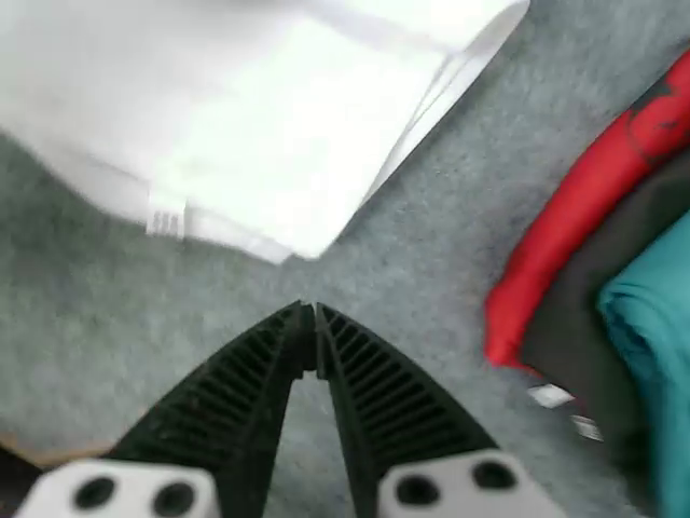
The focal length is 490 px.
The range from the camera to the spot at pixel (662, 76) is 7.1 inches.
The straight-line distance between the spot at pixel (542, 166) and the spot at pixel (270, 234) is 4.5 inches.
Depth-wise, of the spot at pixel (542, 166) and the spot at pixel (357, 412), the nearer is the spot at pixel (357, 412).
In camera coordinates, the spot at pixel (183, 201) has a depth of 8.0 inches.
